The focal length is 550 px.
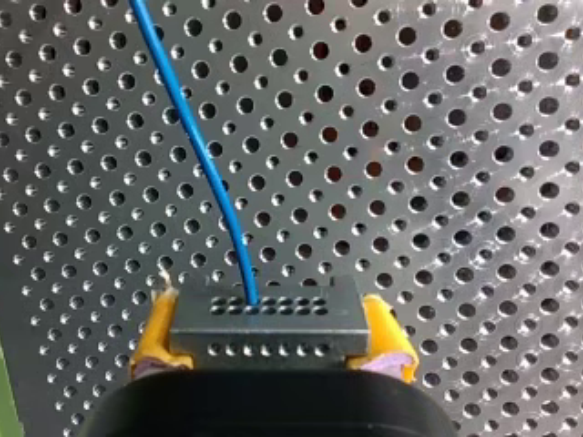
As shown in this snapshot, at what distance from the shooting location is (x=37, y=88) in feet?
0.950

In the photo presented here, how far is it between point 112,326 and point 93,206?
76mm

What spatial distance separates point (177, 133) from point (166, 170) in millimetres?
21

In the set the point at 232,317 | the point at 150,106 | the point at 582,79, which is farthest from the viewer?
the point at 150,106

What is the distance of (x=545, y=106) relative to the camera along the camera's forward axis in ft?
0.872

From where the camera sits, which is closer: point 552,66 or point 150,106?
point 552,66

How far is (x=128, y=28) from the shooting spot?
0.903ft

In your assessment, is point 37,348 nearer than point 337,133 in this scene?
No

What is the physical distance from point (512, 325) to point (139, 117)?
0.225 m

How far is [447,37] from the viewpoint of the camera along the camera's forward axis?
26.0 centimetres

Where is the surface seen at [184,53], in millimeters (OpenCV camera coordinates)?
(-53, -83, 275)

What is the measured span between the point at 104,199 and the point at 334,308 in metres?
0.222

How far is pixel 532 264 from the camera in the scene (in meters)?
0.284

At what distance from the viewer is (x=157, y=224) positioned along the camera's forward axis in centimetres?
30.7

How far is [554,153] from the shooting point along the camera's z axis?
0.270m

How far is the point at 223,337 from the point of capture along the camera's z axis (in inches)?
4.25

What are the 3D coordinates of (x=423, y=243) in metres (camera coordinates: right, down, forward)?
(0.069, 0.013, 0.292)

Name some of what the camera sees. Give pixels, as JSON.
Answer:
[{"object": "thin blue cable", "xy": [208, 173]}]
